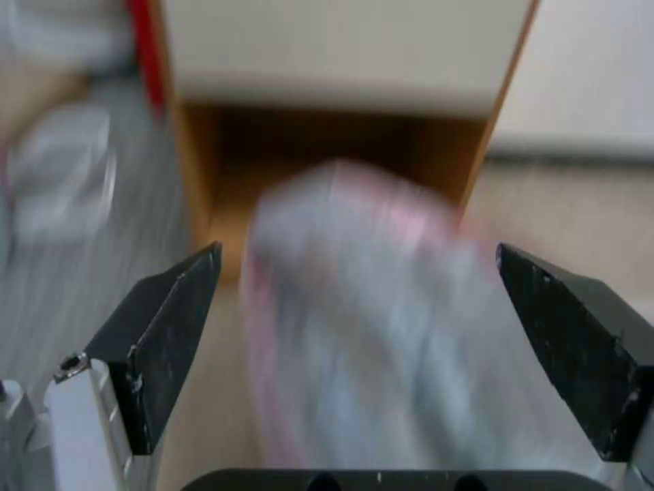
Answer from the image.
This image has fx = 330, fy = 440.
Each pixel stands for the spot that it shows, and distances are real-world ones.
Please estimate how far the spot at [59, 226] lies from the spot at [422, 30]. ~22.7 inches
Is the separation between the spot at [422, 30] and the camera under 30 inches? Yes
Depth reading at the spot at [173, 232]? ~21.6 inches
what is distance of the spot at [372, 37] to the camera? ~13.7 inches
